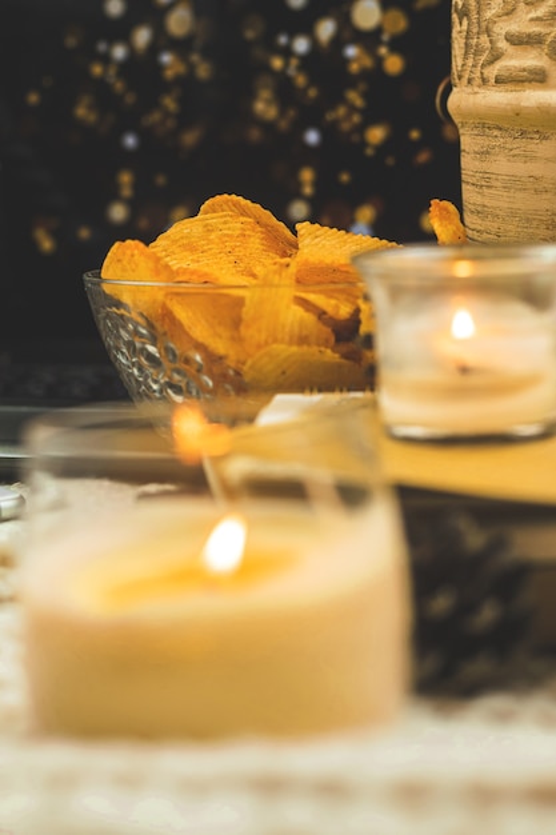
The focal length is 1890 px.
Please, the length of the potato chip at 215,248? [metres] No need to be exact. 0.06
